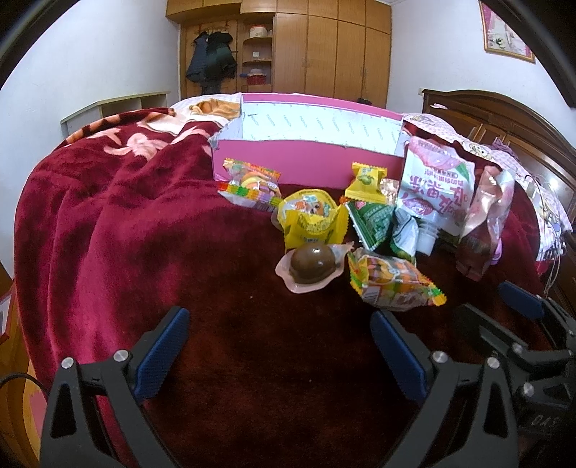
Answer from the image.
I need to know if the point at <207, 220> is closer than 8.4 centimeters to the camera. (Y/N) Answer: N
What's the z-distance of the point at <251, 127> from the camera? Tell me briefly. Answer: Depth: 32 centimeters.
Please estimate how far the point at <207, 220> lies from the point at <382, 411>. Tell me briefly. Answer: Best guess: 16 centimeters.
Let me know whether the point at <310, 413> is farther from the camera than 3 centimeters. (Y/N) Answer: Y
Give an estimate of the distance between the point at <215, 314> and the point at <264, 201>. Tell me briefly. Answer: They're about 8 centimeters apart.
